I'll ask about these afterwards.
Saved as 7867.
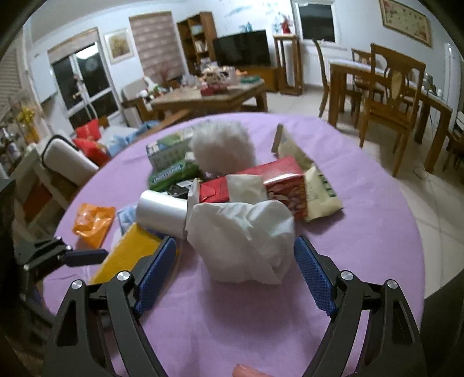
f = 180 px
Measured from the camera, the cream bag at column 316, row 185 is 0.174 meters away.
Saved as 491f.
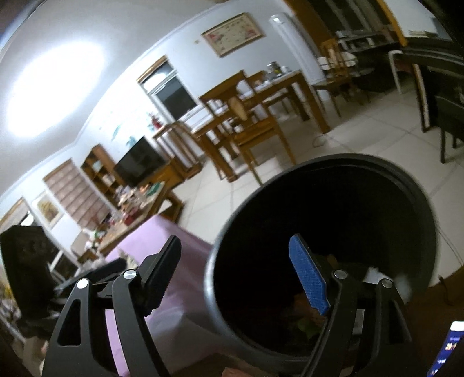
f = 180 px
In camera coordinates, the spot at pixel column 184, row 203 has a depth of 2.591 meters.
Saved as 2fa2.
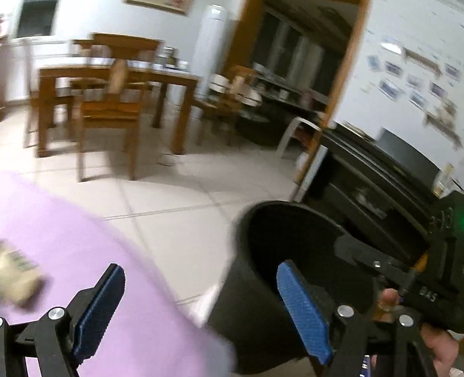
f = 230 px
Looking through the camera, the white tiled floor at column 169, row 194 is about 1.616 meters away.
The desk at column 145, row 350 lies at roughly 0.151 meters from the camera.
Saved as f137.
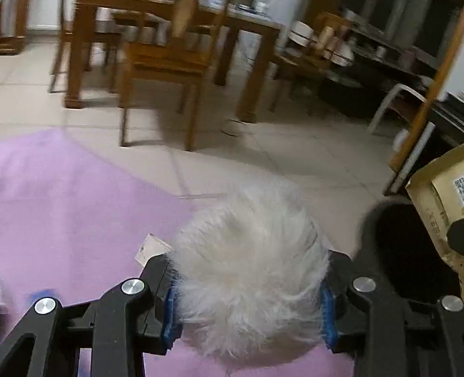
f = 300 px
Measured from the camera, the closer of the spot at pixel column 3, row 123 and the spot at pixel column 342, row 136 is the spot at pixel column 3, row 123.
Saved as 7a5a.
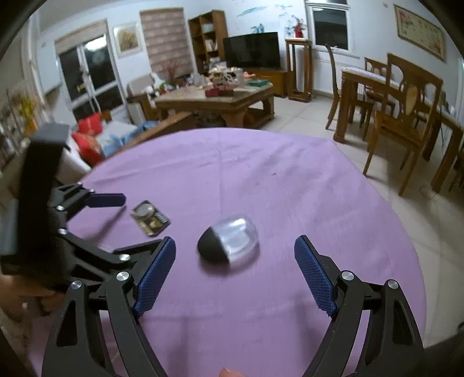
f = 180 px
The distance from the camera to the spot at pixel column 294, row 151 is 0.248 meters.
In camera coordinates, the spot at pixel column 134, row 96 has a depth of 2.433 meters.
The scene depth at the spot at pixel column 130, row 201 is 0.217 meters.
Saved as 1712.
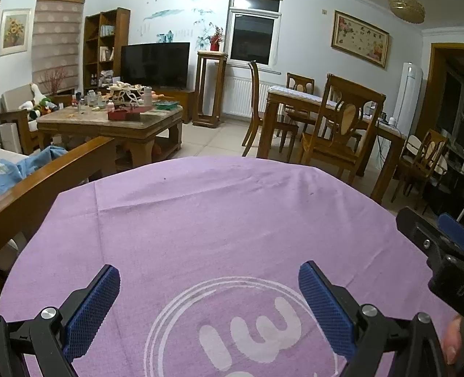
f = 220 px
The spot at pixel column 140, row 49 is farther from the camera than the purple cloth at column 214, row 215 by 2.579 meters.
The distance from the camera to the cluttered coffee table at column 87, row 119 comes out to 1.520 meters.
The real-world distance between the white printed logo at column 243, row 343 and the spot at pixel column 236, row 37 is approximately 3.836 meters.
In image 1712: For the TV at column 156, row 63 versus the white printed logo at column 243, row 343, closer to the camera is the white printed logo.
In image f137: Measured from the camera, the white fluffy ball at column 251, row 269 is 0.096 meters away.
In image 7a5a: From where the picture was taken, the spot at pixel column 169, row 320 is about 0.118 meters away.
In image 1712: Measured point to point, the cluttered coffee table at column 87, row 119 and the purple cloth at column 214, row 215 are 1.803 meters apart.
